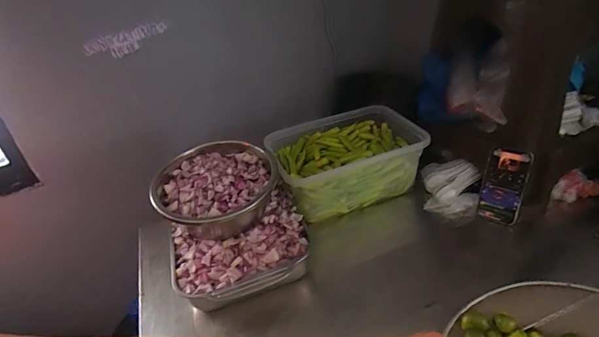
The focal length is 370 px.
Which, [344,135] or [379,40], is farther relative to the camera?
[379,40]

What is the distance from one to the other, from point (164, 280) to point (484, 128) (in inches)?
29.98

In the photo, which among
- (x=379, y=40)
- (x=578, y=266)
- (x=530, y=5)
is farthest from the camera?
(x=379, y=40)

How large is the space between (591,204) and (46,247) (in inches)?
56.10

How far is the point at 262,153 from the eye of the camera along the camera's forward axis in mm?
803

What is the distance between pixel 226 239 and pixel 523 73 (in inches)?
26.74

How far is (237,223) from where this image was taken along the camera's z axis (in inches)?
27.77

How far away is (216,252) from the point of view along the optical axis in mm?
713

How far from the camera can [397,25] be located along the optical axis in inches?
54.29

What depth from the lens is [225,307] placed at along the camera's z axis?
2.341 ft

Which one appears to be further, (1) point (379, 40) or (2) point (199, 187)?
(1) point (379, 40)

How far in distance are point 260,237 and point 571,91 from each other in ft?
2.250

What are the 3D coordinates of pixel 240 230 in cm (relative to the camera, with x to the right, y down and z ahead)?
(-11.5, 12.2, 73.6)

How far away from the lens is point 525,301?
56.1 cm

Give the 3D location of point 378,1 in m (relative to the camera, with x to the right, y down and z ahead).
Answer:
(0.291, -0.612, 1.371)

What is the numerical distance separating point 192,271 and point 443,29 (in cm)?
73.7

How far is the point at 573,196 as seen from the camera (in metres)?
0.813

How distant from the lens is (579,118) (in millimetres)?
779

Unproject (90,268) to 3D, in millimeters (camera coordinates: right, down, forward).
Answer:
(-635, 305, 1136)

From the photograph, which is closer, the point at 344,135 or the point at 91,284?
the point at 344,135

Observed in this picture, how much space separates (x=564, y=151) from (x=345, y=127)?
1.567 ft

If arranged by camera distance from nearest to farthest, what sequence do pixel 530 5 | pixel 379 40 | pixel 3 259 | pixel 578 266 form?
pixel 530 5 < pixel 578 266 < pixel 3 259 < pixel 379 40

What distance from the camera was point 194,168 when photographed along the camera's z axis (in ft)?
2.599
